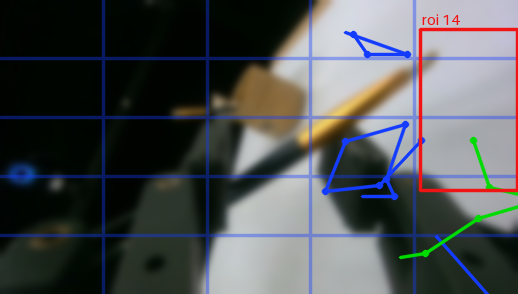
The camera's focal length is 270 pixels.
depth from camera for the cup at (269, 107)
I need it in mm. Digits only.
319
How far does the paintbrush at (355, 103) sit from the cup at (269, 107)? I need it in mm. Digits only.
231
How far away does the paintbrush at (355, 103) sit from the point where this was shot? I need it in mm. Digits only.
92
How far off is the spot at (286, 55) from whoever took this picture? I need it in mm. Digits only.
481
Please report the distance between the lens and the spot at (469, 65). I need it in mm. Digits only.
149
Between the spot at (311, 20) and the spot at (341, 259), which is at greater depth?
spot at (311, 20)
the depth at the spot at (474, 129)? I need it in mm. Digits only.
134
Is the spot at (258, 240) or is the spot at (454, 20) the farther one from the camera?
spot at (258, 240)
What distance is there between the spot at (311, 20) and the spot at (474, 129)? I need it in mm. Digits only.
415
